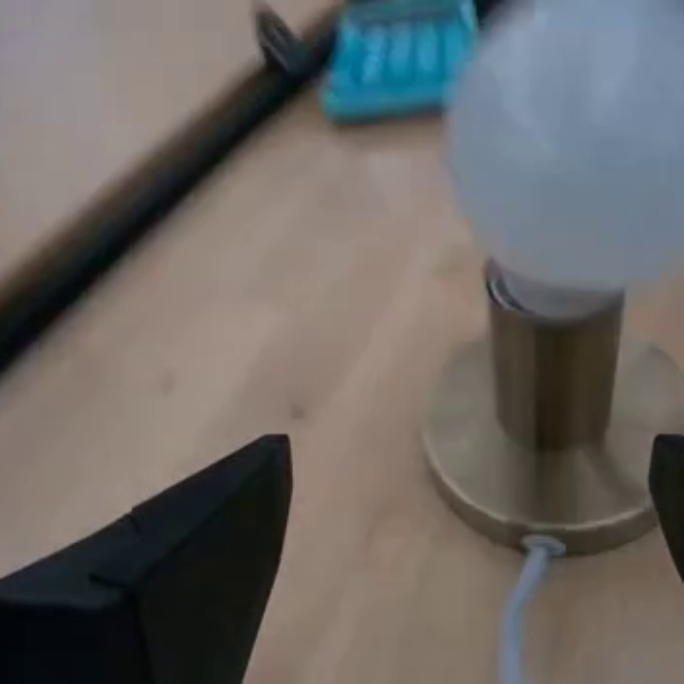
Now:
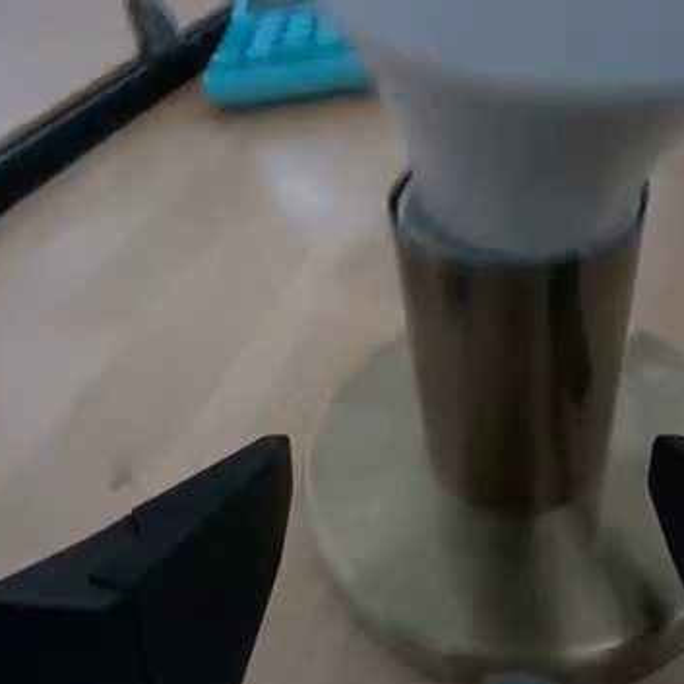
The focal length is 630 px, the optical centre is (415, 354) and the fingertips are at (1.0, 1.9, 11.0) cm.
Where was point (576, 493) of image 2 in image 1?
[587, 441]
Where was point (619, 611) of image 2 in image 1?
[605, 507]
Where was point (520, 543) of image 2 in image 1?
[549, 467]
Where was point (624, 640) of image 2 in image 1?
[606, 522]
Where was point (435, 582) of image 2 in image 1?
[499, 486]
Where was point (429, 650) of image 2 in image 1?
[492, 521]
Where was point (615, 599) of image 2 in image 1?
[603, 501]
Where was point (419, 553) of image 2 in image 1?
[489, 470]
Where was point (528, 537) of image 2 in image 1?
[556, 463]
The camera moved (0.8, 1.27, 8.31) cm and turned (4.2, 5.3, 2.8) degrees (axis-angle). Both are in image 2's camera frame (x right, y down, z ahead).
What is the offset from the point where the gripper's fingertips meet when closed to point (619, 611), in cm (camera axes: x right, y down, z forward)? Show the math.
Same point in image 1: (605, 507)
Lens distortion: small
With the camera's turn undone = (605, 507) rotated by (-4.2, -5.3, -2.8) degrees = (554, 544)
Parallax in y = 544 − 611 = -67 px
Pixels from centre = 544 − 354 = 190 px
Depth = (focal length × move down − pixels from centre × move ahead) / parallax = (630 × 1.27 − 190 × 8.31) / (-67) = (800.1 − 1578.9) / (-67) = -778.8 / (-67) = 11.6 cm
Right of the camera = (x − centre x) × depth / focal length = (619 − 415) × 11.6 / 630 = 3.8 cm
Down from the camera = (y − centre y) × depth / focal length = (611 − 354) × 11.6 / 630 = 4.7 cm
From the fingertips = (right, down, depth) − fingertips = (3.8, 4.7, 11.6) − (1.0, 1.9, 11.0) = (2.8, 2.8, 0.6) cm
Would the fingertips close on that exact spot? no
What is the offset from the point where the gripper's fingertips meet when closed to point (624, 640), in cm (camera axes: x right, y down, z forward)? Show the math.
Same point in image 1: (606, 522)
Lens distortion: small
With the camera's turn undone = (606, 522) rotated by (-4.2, -5.3, -2.8) degrees = (556, 560)
Parallax in y = 560 − 640 = -80 px
Pixels from centre = 560 − 354 = 206 px
Depth = (focal length × move down − pixels from centre × move ahead) / parallax = (630 × 1.27 − 206 × 8.31) / (-80) = (800.1 − 1711.86) / (-80) = -911.76 / (-80) = 11.4 cm
Right of the camera = (x − centre x) × depth / focal length = (624 − 415) × 11.4 / 630 = 3.8 cm
Down from the camera = (y − centre y) × depth / focal length = (640 − 354) × 11.4 / 630 = 5.2 cm
From the fingertips = (right, down, depth) − fingertips = (3.8, 5.2, 11.4) − (1.0, 1.9, 11.0) = (2.8, 3.3, 0.4) cm
Would the fingertips close on that exact spot? no
